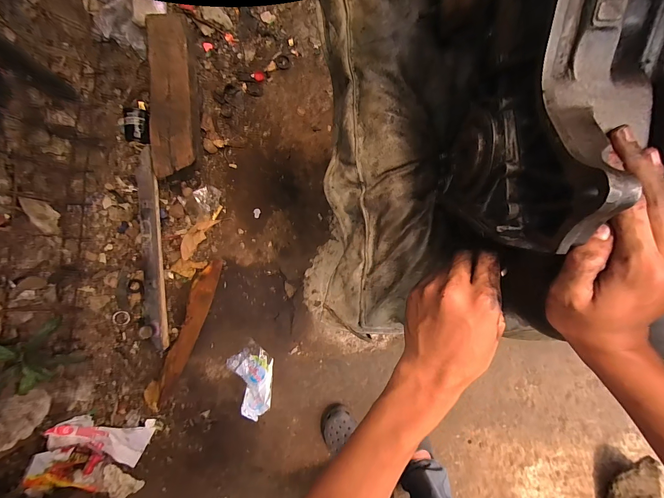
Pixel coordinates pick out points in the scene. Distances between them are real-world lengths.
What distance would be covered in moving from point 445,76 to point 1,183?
920mm

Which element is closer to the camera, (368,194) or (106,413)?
(368,194)

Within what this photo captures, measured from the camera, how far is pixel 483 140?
0.258 m

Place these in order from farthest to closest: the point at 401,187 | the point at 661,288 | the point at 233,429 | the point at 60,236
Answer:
the point at 233,429 → the point at 60,236 → the point at 401,187 → the point at 661,288

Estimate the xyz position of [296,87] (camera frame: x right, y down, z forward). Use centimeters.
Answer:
(-11.5, -52.5, 96.7)

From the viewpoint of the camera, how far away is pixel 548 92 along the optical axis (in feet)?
0.679

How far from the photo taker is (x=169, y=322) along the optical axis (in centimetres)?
84.6

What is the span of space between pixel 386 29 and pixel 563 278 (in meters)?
0.347

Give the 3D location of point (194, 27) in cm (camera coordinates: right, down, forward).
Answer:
(-41.9, -67.7, 90.7)

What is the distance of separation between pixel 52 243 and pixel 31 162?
0.199 meters

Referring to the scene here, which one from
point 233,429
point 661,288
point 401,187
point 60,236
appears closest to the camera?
point 661,288

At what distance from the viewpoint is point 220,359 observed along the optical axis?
34.41 inches

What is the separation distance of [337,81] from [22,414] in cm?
103.4

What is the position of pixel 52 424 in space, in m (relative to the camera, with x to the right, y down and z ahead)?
(-0.752, 0.471, 0.801)

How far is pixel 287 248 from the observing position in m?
0.916

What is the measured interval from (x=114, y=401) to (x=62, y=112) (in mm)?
781

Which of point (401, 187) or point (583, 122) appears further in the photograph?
point (401, 187)

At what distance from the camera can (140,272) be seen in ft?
2.791

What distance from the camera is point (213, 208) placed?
35.34 inches

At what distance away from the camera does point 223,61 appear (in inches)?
36.65

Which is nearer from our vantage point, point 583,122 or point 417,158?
point 583,122

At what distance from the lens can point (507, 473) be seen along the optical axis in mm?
852

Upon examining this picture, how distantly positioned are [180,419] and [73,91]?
932 millimetres
